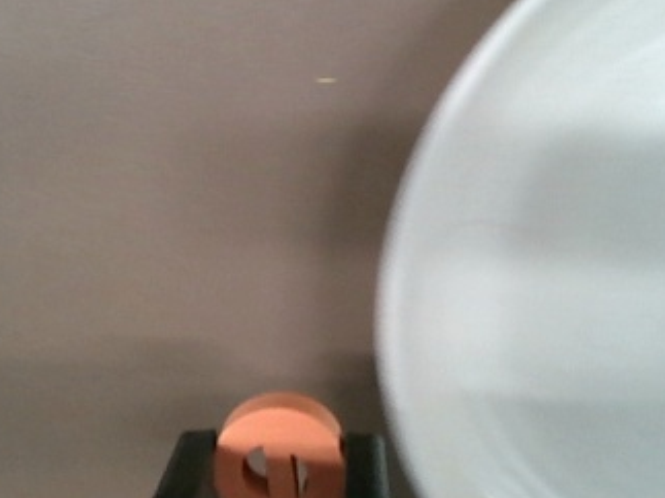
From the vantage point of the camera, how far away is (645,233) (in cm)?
19.1

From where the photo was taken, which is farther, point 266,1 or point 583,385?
point 583,385

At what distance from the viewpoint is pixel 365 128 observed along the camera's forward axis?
187 millimetres

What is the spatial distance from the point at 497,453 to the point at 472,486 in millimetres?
11

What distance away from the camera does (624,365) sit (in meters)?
0.200

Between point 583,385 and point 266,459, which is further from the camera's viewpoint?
point 583,385

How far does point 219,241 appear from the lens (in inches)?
7.68

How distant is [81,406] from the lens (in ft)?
0.680

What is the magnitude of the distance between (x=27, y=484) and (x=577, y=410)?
144mm

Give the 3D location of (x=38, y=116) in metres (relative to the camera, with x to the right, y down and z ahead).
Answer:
(-0.070, -0.032, 0.187)

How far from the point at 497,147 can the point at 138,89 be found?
84 millimetres

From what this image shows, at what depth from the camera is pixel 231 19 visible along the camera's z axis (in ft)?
0.591

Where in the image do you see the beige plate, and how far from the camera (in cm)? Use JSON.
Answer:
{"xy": [661, 233], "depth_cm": 19.1}

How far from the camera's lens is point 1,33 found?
0.181 meters

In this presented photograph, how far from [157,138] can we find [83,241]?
3.2 cm

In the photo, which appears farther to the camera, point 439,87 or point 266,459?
point 439,87

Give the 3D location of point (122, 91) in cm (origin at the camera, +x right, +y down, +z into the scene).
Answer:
(-4.9, -3.7, 18.5)

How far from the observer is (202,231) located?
19.4 centimetres
